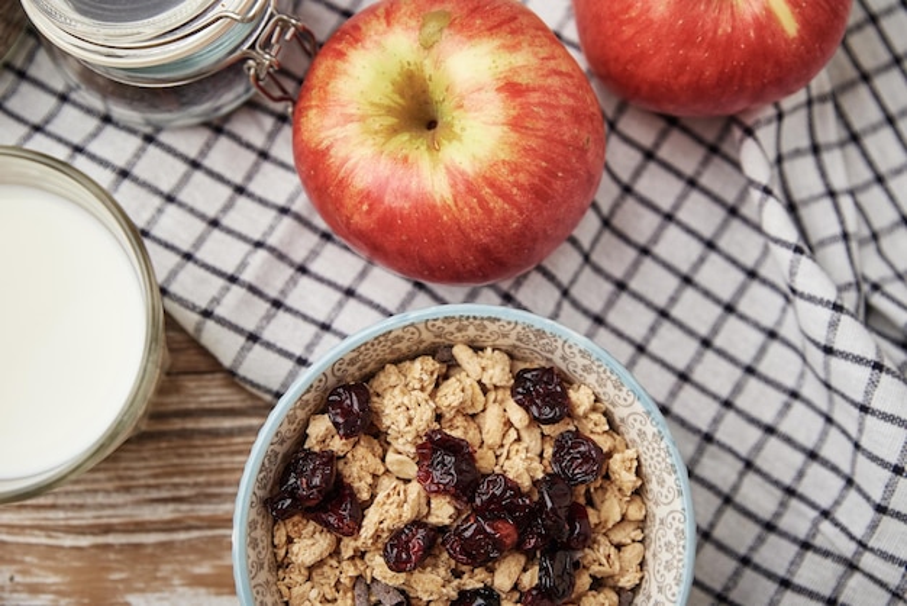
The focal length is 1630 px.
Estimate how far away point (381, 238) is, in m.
0.41
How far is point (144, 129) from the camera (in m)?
0.45
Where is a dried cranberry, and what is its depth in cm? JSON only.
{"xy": [478, 540], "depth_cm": 39.7}
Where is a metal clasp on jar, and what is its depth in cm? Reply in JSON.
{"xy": [274, 57], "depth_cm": 41.9}
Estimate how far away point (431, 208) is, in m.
0.40
